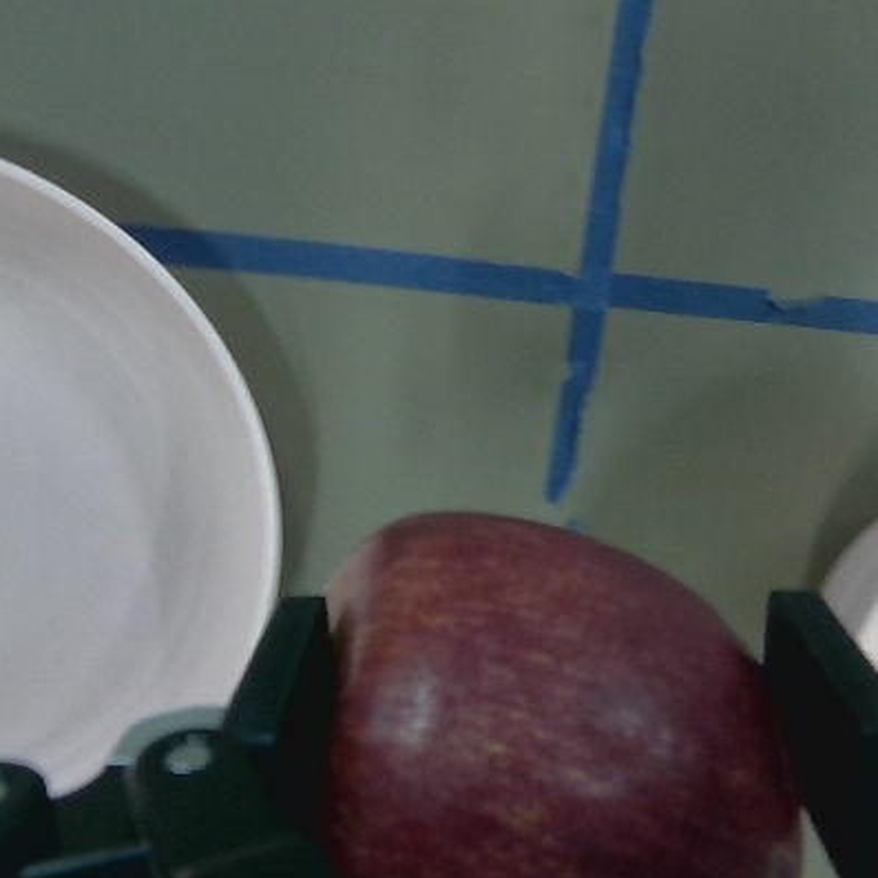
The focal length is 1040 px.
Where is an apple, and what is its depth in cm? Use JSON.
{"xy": [558, 750], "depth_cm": 12.1}
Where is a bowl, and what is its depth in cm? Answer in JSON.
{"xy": [14, 518], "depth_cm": 26.9}
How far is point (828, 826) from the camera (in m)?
0.09
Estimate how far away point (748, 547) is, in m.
0.32
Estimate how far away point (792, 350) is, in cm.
30.6
